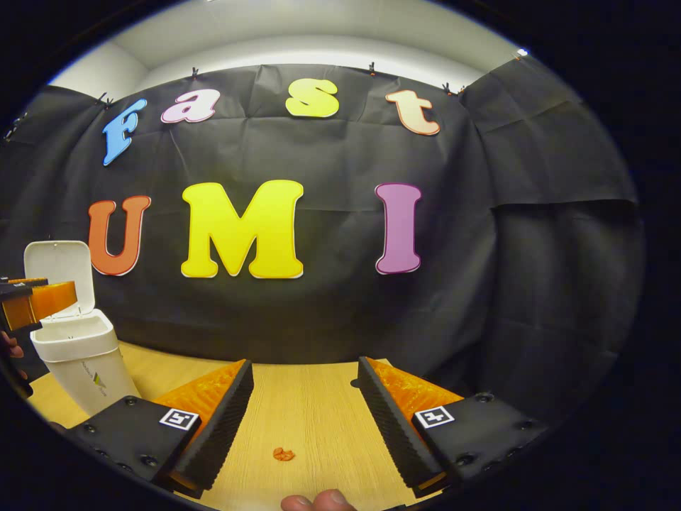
[request] The point at (194, 133) or the point at (420, 160), which one's closer?
[reply] The point at (194, 133).
[request] depth of the bench located at (305, 404)
Answer in m.
[reply] 0.472 metres.
[request] Calculate the distance from the bench located at (305, 404) to the point at (194, 133). Answer in m.
[reply] 1.012 metres.
[request] In this photo, does the point at (396, 184) lie less than 0.9 metres from the point the shot was taken from?
[reply] Yes.
